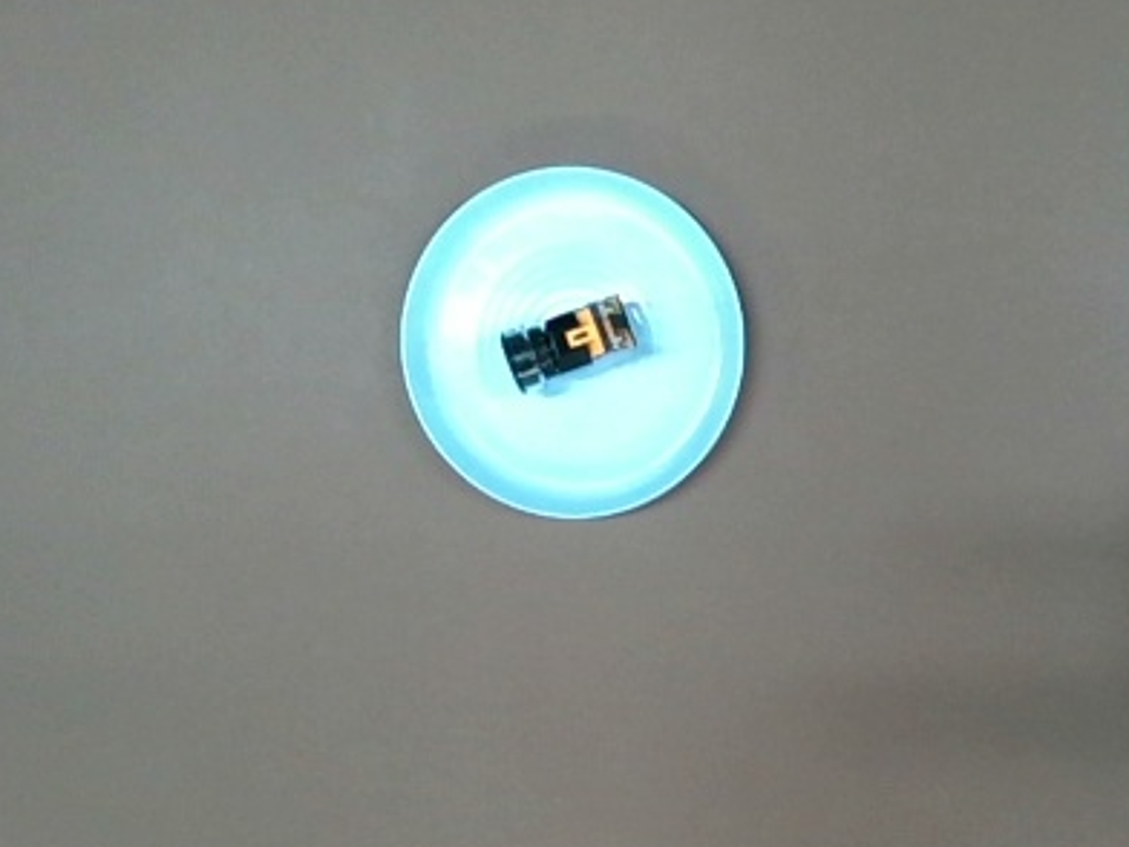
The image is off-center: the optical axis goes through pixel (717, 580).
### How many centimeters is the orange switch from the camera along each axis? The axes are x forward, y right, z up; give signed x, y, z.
(57.5, -7.2, 12.3)

